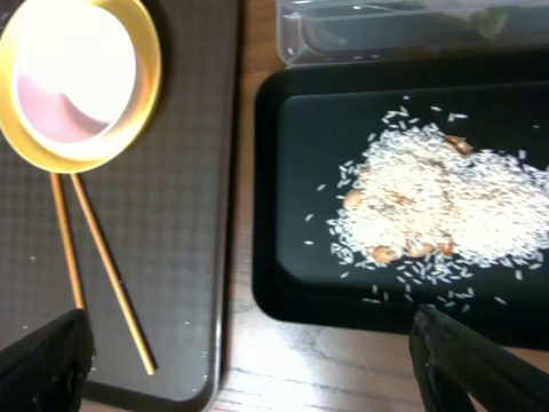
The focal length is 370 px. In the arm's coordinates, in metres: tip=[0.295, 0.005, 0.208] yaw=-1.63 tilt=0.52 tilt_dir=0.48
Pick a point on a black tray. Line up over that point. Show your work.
Black tray: at (546, 87)
Where the gripper would land: (319, 250)
Gap right in the picture ≈ 0.155 m
Gap up in the picture ≈ 0.119 m
Picture right, in the arm's axes = (cos(yaw), sin(yaw)) = (cos(-1.63), sin(-1.63)) = (-0.059, -0.998)
Picture up, in the arm's axes = (-sin(yaw), cos(yaw)) = (0.998, -0.059)
Move = gap right * picture right + gap up * picture up = 0.155 * (-0.059, -0.998) + 0.119 * (0.998, -0.059) = (0.110, -0.162) m
New position = tip + move = (0.295, 0.005) + (0.110, -0.162) = (0.405, -0.157) m
Distance to move = sqrt(0.110^2 + (-0.162)^2) = 0.196 m
Lined up already (within 0.02 m)? 0.196 >= 0.02, so no
